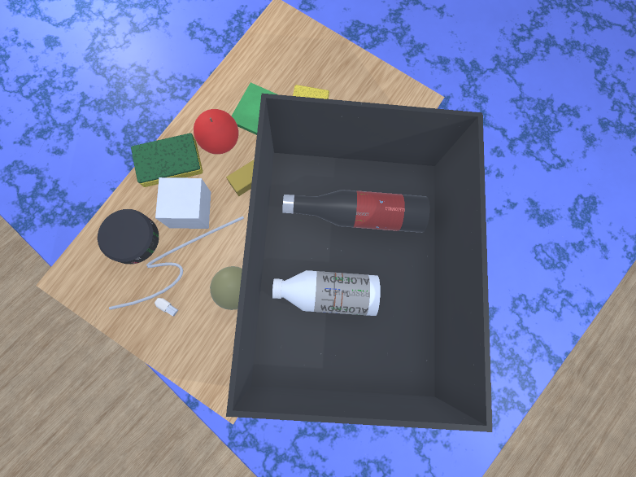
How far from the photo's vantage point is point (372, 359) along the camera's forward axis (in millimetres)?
598

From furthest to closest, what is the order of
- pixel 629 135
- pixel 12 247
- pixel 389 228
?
1. pixel 12 247
2. pixel 629 135
3. pixel 389 228

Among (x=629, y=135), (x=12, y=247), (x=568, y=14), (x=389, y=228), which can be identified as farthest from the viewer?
(x=12, y=247)

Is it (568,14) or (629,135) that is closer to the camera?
(629,135)

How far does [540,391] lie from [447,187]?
35.9 centimetres

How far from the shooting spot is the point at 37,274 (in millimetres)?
1388

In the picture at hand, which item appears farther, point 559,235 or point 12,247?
point 12,247

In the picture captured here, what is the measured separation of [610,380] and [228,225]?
156.3 cm

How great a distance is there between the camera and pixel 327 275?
0.570 m

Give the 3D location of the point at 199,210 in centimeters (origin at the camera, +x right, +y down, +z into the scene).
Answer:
(-18.0, -4.3, 57.4)

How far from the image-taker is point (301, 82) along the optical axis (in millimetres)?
699

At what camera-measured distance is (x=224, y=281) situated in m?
0.551

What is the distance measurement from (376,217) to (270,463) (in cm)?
40.4

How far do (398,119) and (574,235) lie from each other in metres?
0.397

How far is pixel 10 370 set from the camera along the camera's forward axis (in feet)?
4.313

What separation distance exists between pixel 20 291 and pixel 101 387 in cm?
46.7

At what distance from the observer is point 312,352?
1.953ft

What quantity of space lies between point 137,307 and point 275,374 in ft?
0.802

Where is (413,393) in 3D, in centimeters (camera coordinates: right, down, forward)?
(15.0, 24.2, 59.0)

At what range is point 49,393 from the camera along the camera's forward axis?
1.305m

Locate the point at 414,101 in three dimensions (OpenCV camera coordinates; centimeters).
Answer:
(18.0, -25.5, 70.3)

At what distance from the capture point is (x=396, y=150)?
0.626 metres

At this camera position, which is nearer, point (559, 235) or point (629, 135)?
point (559, 235)
